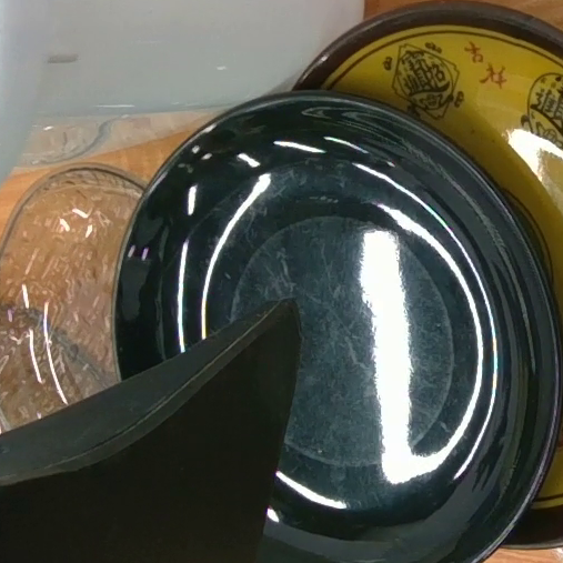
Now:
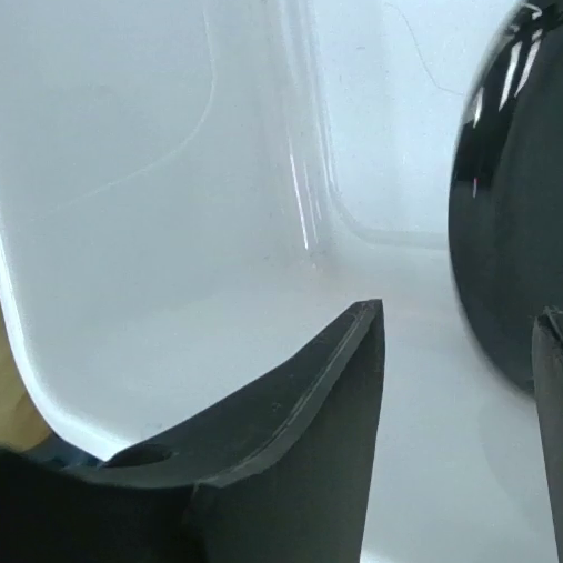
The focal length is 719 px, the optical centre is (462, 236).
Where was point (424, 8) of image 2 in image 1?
out of view
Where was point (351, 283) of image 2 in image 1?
hidden
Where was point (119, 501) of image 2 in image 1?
on the gripper
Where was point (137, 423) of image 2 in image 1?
out of view
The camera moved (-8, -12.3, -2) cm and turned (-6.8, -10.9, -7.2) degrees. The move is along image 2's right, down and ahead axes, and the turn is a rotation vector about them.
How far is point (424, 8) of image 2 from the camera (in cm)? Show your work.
In image 1: out of view, so can't triangulate
Depth by eye: about 31.6 cm
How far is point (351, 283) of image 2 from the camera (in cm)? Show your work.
In image 1: hidden, so can't triangulate
Depth by eye: about 36.7 cm
